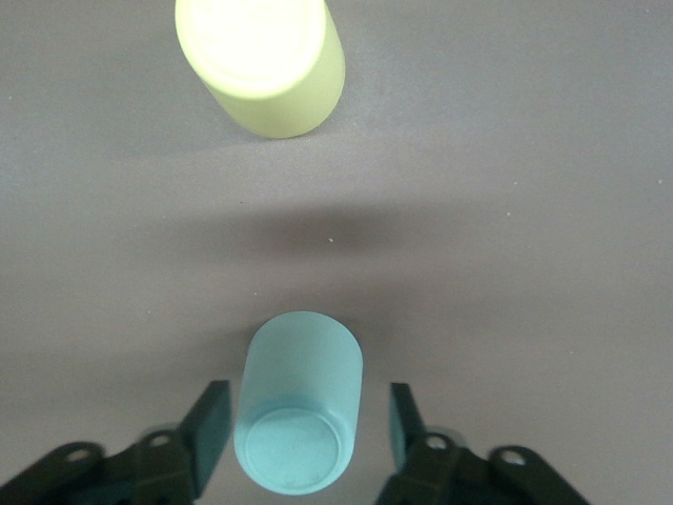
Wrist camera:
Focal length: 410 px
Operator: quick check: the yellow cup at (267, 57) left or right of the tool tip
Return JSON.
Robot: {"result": "left"}
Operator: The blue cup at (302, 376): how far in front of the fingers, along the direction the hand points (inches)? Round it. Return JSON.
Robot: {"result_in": 1}
